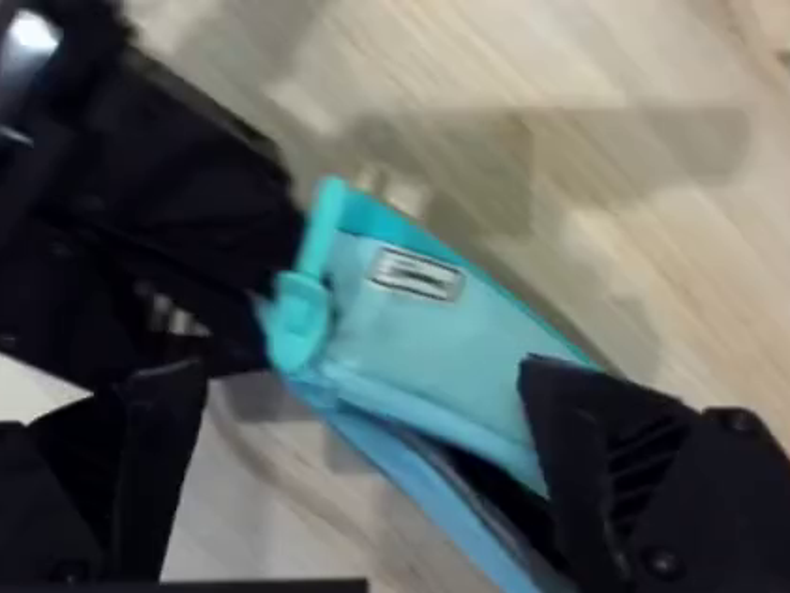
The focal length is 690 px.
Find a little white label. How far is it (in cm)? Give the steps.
Position in the image: (410, 273)
Edges: (374, 264), (459, 285)
Size in the image = sqrt((459 - 374)^2 + (285 - 264)^2) = 88 px
True size ≈ 3.3 cm
Depth = focal length * true size / size in the image = 690 * 3.3 / 88 = 25.9 cm
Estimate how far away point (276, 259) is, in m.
0.203
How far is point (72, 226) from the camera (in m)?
0.177
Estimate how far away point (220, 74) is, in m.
0.288
